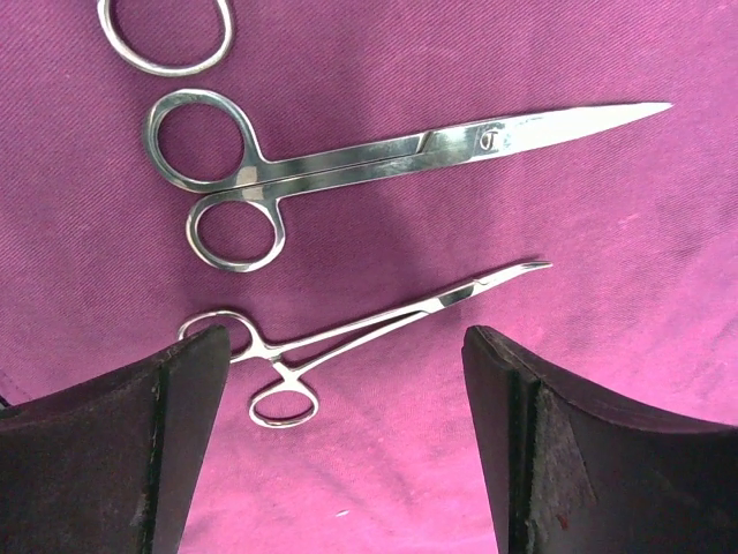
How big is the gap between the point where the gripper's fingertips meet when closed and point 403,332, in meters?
0.022

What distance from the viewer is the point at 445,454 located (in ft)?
0.669

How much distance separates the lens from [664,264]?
5.85 inches

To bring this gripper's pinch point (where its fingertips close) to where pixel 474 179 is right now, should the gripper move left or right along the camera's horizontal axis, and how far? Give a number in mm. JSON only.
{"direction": "right", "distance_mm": 38}

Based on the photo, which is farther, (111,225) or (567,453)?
(111,225)

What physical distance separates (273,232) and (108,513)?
0.080m

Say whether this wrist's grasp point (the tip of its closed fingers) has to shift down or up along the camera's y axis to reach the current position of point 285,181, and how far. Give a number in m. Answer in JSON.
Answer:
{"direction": "up", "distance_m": 0.044}

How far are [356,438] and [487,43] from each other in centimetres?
15.3

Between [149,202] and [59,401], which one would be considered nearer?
[59,401]

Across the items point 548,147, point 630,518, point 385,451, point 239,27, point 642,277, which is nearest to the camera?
point 630,518

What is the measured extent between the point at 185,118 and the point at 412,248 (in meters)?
0.072

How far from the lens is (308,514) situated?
0.227 m

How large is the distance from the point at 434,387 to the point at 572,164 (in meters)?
0.095

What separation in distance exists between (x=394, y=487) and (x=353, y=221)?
145 millimetres

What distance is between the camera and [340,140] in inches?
4.71

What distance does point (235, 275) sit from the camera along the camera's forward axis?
0.460 feet

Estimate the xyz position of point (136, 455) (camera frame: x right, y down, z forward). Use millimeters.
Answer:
(-45, 33, 86)

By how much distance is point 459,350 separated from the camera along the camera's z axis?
16.7cm

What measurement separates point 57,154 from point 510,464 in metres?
0.135

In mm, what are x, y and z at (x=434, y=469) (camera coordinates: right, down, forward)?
(30, 88, 211)

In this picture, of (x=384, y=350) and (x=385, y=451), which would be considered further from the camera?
(x=385, y=451)

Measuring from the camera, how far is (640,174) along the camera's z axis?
5.12 inches

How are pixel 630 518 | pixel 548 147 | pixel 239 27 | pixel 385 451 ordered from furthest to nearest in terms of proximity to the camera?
1. pixel 385 451
2. pixel 548 147
3. pixel 239 27
4. pixel 630 518

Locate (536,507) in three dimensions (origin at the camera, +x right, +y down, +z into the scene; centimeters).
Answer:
(3.3, 4.5, 8.9)

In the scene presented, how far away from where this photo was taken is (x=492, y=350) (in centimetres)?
11.8

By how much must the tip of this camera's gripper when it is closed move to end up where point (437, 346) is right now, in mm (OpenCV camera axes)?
(33, 7, 15)

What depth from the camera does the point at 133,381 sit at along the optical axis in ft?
0.299
